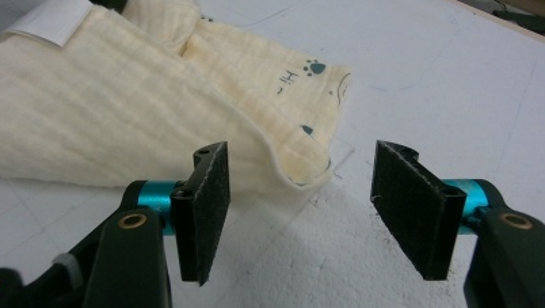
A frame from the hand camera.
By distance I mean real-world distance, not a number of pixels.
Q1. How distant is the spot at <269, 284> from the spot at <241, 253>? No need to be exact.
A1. 2 centimeters

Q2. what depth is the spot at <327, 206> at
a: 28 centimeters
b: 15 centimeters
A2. b

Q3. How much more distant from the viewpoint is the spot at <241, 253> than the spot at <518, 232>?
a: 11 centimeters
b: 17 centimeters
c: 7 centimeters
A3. c

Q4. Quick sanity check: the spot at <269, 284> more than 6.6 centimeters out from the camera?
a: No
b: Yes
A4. b

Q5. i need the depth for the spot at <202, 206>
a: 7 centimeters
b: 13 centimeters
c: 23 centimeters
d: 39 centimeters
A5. a

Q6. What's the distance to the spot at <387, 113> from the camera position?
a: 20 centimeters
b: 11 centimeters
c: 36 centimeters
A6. a

